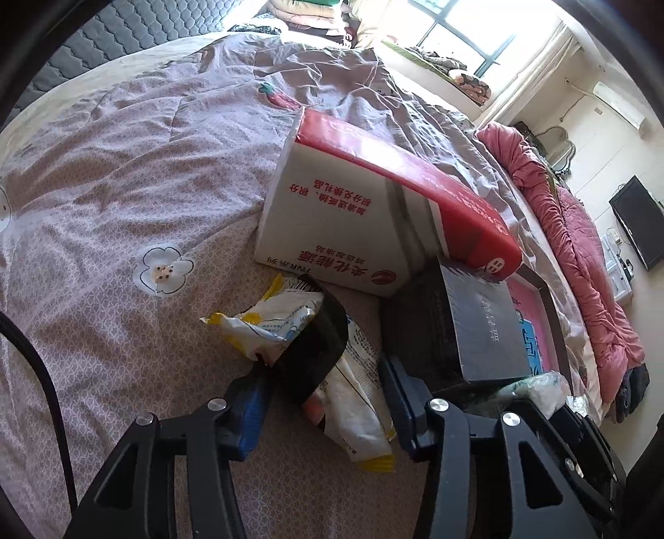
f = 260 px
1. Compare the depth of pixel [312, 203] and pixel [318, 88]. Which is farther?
pixel [318, 88]
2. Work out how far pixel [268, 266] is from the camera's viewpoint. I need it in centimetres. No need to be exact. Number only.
15
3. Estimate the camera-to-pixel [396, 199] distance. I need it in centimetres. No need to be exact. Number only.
11
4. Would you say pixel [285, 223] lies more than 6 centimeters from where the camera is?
yes
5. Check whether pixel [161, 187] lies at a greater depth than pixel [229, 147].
no
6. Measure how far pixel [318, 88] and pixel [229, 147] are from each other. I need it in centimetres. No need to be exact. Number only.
27
